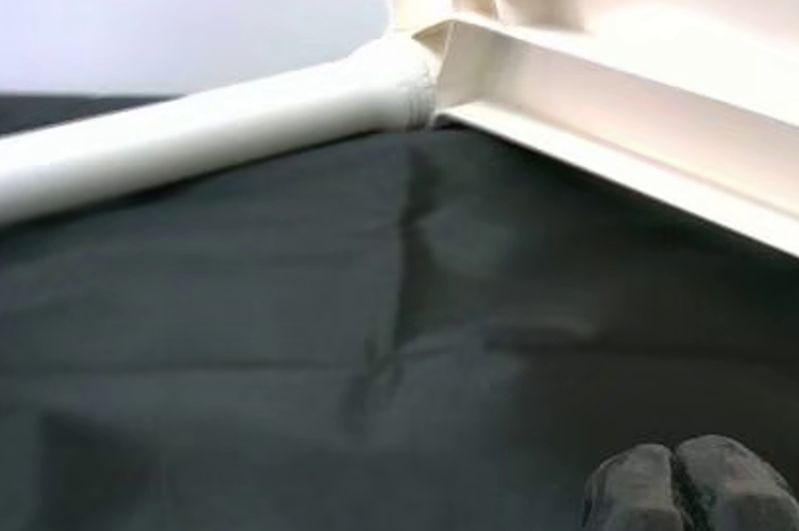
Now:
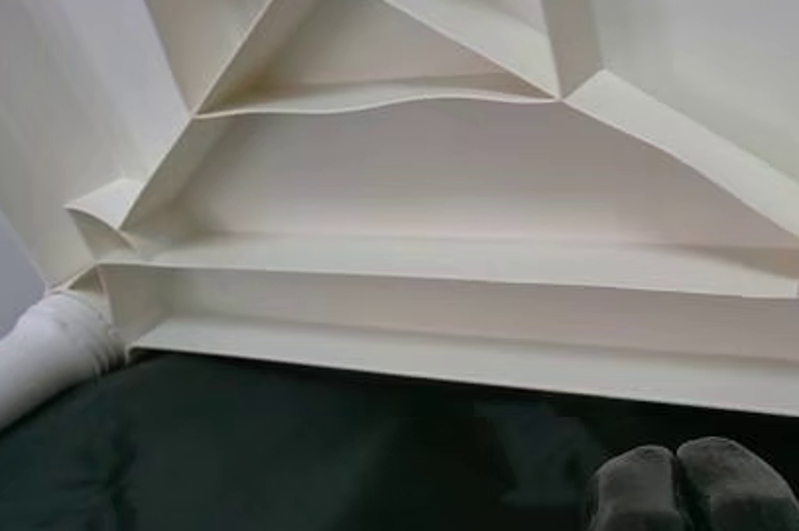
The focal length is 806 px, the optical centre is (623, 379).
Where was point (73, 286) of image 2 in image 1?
[417, 35]
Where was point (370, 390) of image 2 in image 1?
[660, 227]
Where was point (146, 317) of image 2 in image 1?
[464, 89]
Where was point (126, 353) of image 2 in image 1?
[433, 117]
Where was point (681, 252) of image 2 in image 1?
out of view
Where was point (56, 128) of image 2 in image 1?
out of view
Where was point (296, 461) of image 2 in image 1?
[580, 263]
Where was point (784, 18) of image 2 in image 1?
out of view
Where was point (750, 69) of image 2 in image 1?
out of view
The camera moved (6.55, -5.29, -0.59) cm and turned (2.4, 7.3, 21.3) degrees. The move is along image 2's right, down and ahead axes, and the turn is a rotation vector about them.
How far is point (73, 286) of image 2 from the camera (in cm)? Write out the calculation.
Same point in image 1: (417, 35)
Lens distortion: small
Without the rotation = (417, 35) rotated by (-2.4, -7.3, -21.3) degrees = (198, 177)
Disparity in x = 198 − 73 = 125 px
Pixels from centre = 198 − 623 = -425 px
Depth = (focal length × move right − pixels from centre × move ahead) ÷ disparity = (806 × 6.55 − (-425) × (-0.59)) ÷ 125 = (5279.3 − 250.75) ÷ 125 = 5028.55 ÷ 125 = 40.2 cm
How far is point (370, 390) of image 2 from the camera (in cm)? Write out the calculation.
Same point in image 1: (660, 227)
Lens distortion: small
Without the rotation = (660, 227) rotated by (-2.4, -7.3, -21.3) degrees = (508, 276)
Disparity in x = 508 − 370 = 138 px
Pixels from centre = 508 − 623 = -115 px
Depth = (focal length × move right − pixels from centre × move ahead) ÷ disparity = (806 × 6.55 − (-115) × (-0.59)) ÷ 138 = (5279.3 − 67.85) ÷ 138 = 5211.45 ÷ 138 = 37.8 cm
